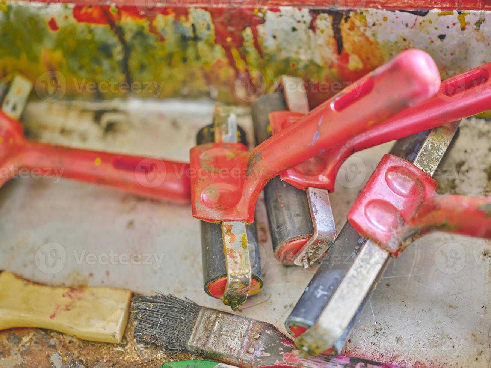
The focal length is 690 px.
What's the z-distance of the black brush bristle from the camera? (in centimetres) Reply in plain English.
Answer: That's 38.2 centimeters.
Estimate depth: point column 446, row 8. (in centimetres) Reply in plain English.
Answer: 39.2 centimeters or so.
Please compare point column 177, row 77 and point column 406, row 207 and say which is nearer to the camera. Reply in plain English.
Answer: Point column 406, row 207.
